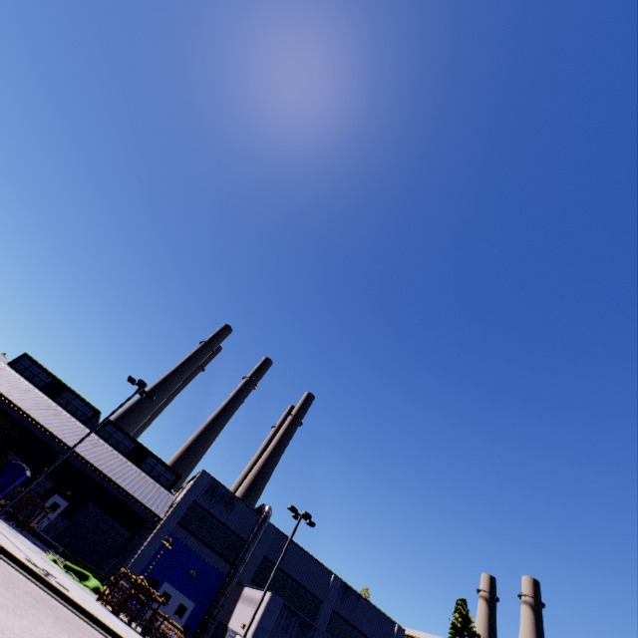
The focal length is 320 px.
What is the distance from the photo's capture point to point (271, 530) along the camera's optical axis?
97.7ft

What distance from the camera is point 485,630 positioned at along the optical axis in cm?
4919

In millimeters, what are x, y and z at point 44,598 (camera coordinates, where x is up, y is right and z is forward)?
(-10854, -10661, 12383)

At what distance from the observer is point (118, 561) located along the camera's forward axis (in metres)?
29.1

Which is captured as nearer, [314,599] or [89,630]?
[89,630]

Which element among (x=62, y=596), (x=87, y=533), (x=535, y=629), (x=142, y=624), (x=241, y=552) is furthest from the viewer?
(x=535, y=629)

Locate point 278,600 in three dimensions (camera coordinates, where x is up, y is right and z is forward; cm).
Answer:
(-1835, -263, 2078)

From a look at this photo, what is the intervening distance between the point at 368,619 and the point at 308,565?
7.59m

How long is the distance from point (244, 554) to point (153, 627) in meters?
9.86

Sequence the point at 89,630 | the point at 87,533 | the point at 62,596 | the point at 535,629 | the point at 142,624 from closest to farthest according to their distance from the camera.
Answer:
1. the point at 89,630
2. the point at 62,596
3. the point at 142,624
4. the point at 87,533
5. the point at 535,629

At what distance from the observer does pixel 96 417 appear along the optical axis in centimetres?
3681

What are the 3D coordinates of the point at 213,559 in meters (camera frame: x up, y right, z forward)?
(-20.22, -8.83, 26.80)

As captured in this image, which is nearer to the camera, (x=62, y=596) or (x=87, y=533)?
(x=62, y=596)

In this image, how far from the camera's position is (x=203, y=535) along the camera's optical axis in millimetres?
27422

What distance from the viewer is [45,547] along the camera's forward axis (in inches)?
968

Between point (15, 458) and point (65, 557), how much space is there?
39.6 feet

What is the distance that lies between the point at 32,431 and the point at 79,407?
5.45 metres

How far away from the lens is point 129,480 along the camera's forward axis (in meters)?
29.5

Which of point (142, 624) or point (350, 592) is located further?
point (350, 592)

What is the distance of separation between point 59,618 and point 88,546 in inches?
921

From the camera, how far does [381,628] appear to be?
1185 inches

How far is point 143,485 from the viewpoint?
30.7m

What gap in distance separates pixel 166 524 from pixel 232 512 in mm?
5516
